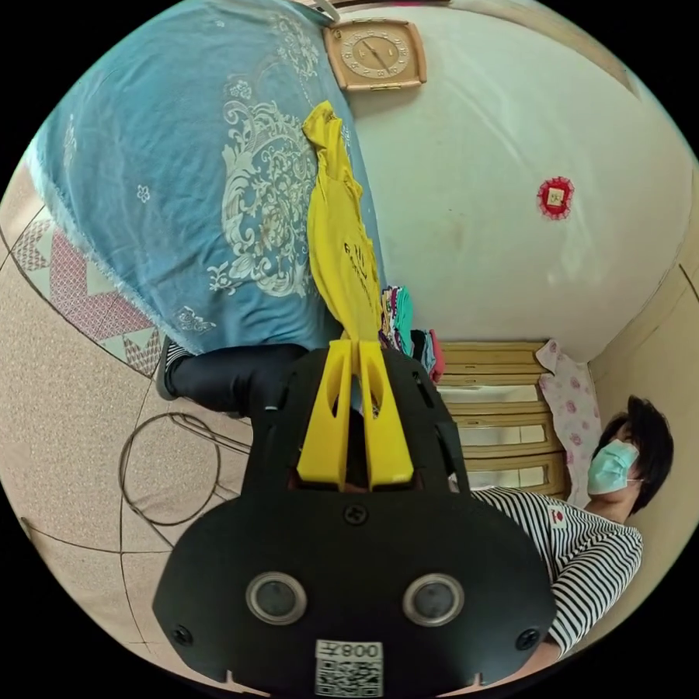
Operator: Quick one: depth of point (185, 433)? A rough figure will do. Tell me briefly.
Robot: Around 74 centimeters.
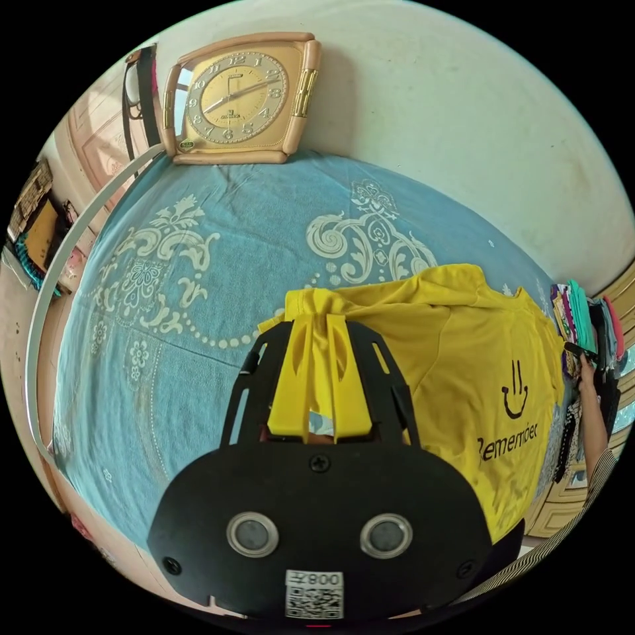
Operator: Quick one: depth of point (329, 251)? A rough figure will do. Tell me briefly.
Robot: Around 28 centimeters.
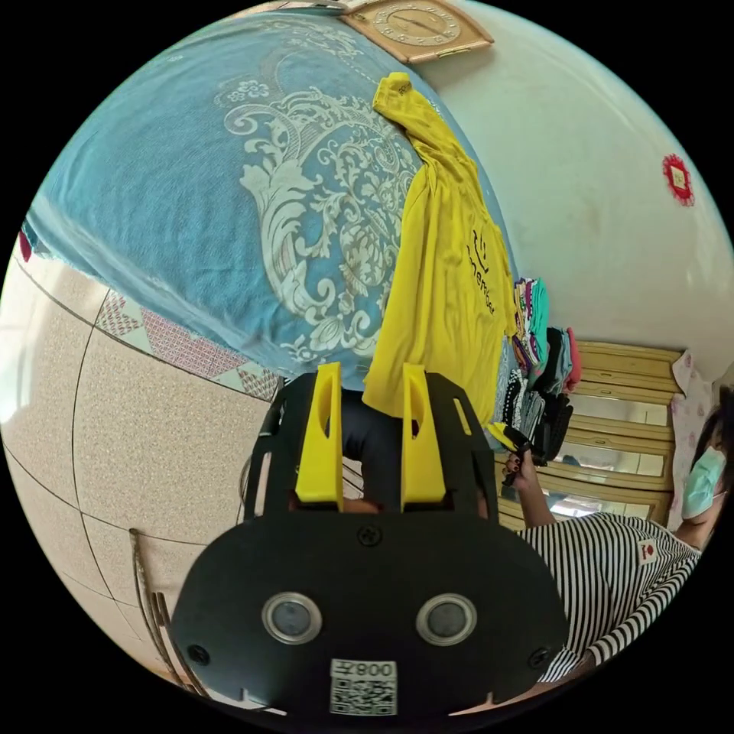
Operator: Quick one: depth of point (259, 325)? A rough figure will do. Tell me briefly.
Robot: Around 21 centimeters.
